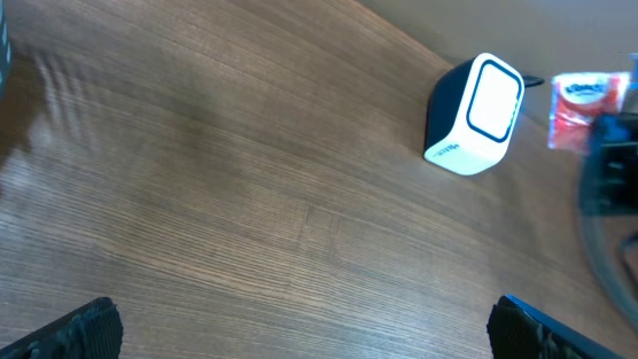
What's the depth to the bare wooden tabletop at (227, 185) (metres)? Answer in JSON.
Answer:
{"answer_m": 0.337}
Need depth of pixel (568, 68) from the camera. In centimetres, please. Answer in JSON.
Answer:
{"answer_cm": 51.9}
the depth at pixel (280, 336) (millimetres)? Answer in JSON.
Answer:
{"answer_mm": 327}
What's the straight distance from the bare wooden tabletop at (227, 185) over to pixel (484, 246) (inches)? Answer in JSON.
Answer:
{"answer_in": 13.5}
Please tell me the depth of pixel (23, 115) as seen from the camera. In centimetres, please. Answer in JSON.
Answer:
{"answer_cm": 27.2}
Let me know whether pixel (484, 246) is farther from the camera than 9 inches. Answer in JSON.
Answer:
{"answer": true}
